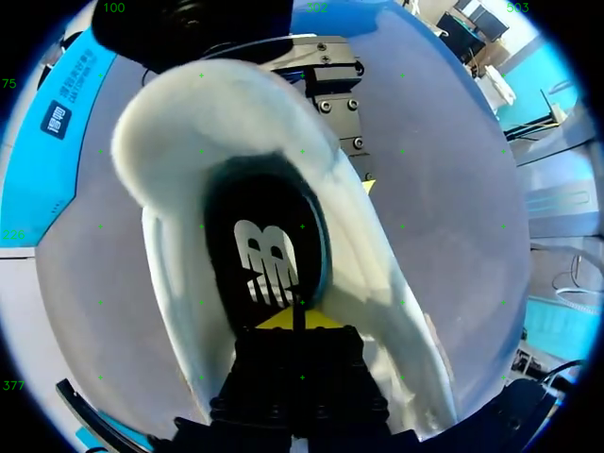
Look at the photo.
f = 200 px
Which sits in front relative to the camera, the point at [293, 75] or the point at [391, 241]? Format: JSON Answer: {"value": "point at [293, 75]"}
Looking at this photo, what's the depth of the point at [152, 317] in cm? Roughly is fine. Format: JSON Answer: {"value_cm": 13}
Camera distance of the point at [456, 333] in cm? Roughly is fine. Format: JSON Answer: {"value_cm": 14}
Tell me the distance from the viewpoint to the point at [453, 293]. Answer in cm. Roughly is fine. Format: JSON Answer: {"value_cm": 15}
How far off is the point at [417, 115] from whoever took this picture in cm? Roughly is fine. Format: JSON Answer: {"value_cm": 15}
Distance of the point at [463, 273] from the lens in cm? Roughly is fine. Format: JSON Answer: {"value_cm": 15}
